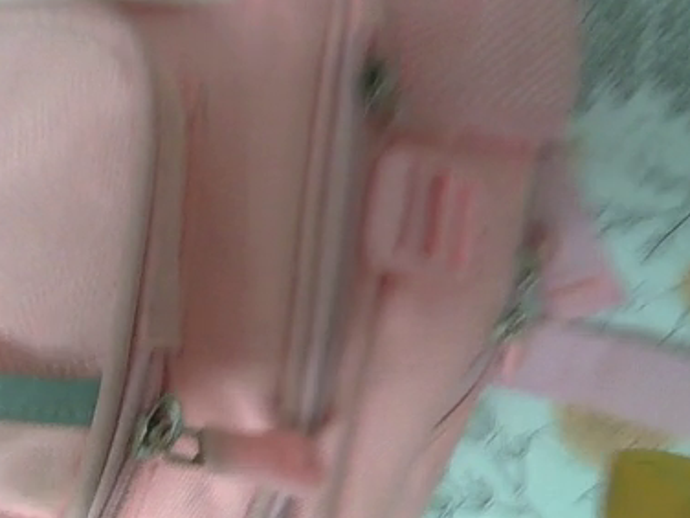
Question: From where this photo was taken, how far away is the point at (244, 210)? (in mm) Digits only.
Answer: 179

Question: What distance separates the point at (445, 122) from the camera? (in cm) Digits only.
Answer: 20.9

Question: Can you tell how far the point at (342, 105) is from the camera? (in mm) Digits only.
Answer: 188

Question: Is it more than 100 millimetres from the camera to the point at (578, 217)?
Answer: Yes.

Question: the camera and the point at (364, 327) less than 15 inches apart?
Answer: Yes.

